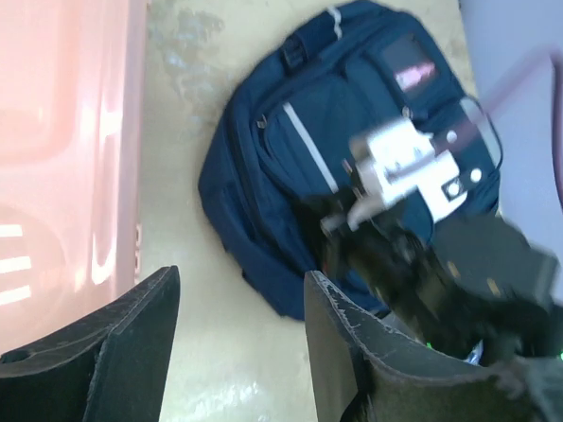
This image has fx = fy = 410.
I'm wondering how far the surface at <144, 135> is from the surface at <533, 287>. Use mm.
366 mm
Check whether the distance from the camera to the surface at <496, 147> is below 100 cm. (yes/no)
yes
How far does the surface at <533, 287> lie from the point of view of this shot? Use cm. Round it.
23 cm
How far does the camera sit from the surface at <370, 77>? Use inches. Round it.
21 in
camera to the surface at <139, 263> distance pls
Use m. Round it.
0.40 m
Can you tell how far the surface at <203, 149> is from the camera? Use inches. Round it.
18 in
